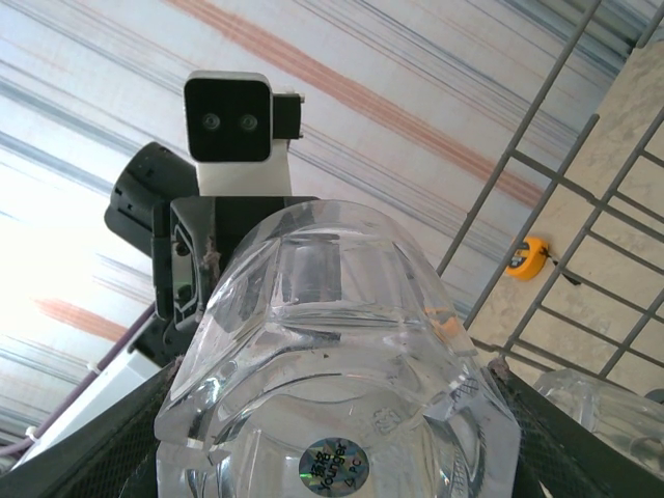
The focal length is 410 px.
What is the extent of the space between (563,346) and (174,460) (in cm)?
47.1

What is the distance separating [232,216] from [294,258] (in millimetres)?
108

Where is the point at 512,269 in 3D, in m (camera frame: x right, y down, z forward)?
(0.250, 0.031, 0.559)

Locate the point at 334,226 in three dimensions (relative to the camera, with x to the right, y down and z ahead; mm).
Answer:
(1, -6, 118)

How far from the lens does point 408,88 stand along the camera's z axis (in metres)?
0.61

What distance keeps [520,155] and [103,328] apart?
693 millimetres

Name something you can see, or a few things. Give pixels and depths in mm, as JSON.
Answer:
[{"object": "striped wall", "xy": [52, 244], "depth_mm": 643}]

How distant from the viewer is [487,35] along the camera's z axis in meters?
0.60

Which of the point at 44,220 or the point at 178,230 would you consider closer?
the point at 178,230

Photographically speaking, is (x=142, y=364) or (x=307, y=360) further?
(x=142, y=364)

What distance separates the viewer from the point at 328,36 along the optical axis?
590 mm

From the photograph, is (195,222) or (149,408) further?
(195,222)

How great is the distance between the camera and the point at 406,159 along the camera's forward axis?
643 millimetres

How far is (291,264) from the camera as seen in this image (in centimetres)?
10.0

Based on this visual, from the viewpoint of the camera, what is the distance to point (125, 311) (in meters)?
0.68

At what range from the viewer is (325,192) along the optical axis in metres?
0.65

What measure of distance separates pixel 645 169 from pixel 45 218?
2.674ft

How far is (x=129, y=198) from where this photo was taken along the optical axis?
0.28 m
